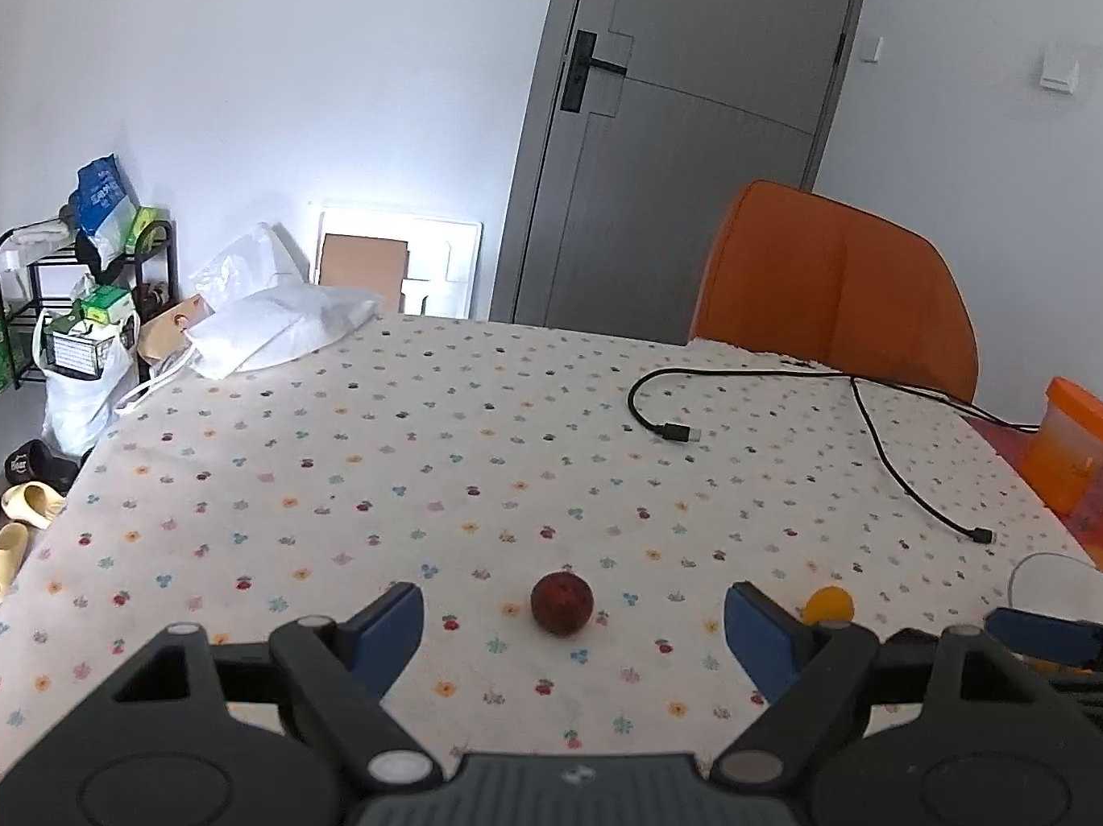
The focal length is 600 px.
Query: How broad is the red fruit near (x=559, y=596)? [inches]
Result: 1.0 in.
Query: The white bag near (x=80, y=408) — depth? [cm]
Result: 113.3 cm.
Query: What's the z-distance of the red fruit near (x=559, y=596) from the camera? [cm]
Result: 23.1 cm.
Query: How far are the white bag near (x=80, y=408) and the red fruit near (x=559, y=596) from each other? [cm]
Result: 155.7 cm.
